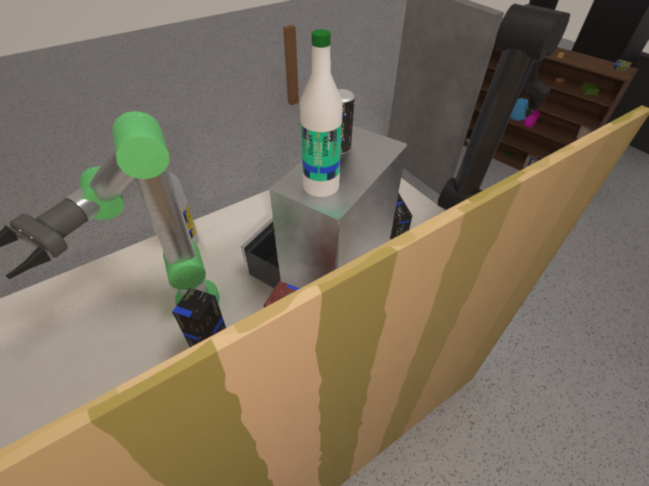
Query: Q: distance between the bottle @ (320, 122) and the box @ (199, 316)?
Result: 47.7 centimeters
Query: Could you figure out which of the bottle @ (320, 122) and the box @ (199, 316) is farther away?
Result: the box
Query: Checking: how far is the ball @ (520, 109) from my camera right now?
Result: 120.6 centimeters
